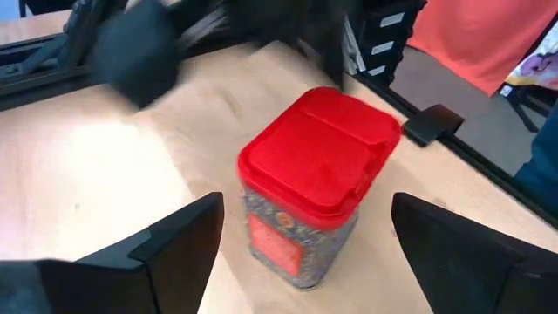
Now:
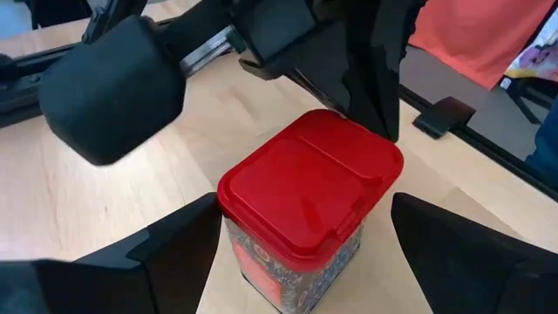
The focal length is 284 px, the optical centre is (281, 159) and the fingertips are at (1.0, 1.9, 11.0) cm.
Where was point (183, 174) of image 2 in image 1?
[160, 175]
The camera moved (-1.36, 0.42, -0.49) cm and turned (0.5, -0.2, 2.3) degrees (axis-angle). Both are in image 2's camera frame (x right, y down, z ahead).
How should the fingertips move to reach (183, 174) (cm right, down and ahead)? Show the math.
In image 1: (160, 175)
Lens distortion: small
Without the rotation = (160, 175) rotated by (-0.5, 0.2, -2.3) degrees = (162, 182)
Parallax in x = 162 - 183 = -21 px
Pixels from centre = 162 - 281 = -119 px
Depth = (focal length * move right - pixels from centre * move ahead) / parallax = (284 * (-1.36) - (-119) * (-0.49)) / (-21) = (-386.24 - 58.31) / (-21) = -444.55 / (-21) = 21.2 cm
Right of the camera = (x - centre x) * depth / focal length = (183 - 281) * 21.2 / 284 = -7.3 cm
Down from the camera = (y - centre y) * depth / focal length = (174 - 159) * 21.2 / 284 = 1.1 cm
Offset = (right, down, depth) - fingertips = (-7.3, 1.1, 21.2) - (1.0, 1.9, 11.0) = (-8.3, -0.8, 10.2) cm
Between the fingers? no
